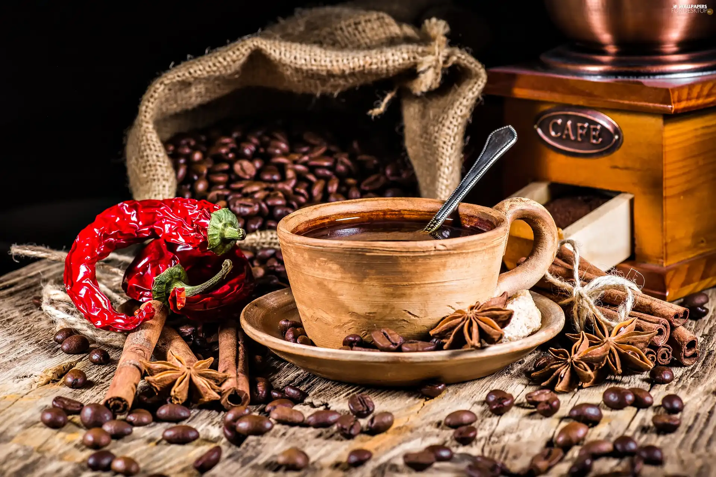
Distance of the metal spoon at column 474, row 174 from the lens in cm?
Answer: approx. 50.0 cm
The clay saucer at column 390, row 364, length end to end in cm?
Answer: approx. 12.0 cm
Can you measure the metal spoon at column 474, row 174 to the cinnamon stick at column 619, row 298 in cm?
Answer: approx. 8.4 cm
